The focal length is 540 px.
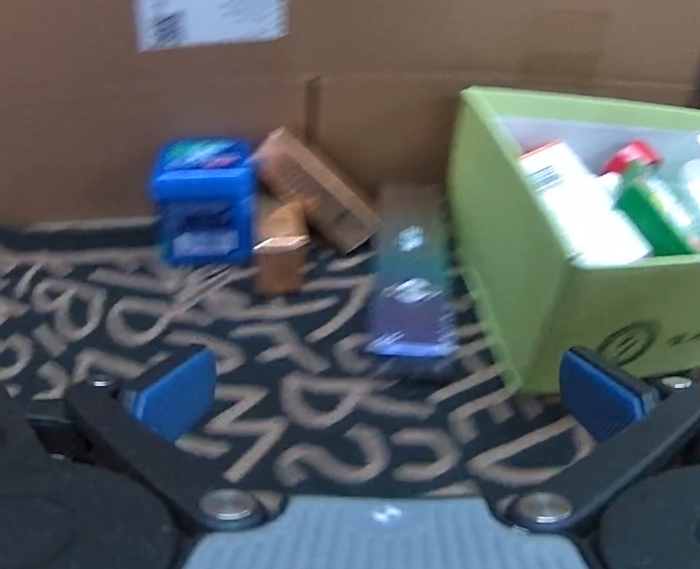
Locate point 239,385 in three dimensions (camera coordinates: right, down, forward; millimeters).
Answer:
(-51, 47, 244)

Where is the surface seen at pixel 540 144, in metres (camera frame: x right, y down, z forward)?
(0.123, -0.089, 0.325)

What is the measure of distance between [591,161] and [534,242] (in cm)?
15.5

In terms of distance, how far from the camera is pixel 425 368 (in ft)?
0.81

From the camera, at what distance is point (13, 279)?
0.902ft

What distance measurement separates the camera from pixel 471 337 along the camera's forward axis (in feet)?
0.91

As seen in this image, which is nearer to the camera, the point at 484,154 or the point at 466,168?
the point at 484,154

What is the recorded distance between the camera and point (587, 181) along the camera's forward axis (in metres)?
0.28

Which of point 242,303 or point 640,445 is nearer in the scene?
point 640,445

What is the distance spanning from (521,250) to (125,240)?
0.765 ft

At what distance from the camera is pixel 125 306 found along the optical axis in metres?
0.27

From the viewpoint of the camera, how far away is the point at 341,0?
10.73 inches

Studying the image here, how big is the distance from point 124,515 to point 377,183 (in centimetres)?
32.4

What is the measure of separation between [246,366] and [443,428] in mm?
96

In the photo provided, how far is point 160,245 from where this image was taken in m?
0.32

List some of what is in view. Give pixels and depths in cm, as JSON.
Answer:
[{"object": "green box", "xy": [674, 321], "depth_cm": 22.0}, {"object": "dark blue-purple packet", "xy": [411, 285], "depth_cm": 27.3}, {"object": "blue container", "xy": [201, 202], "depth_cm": 28.0}]

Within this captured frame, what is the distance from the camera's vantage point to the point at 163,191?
0.27 meters

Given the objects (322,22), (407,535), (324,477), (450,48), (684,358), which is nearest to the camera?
(407,535)
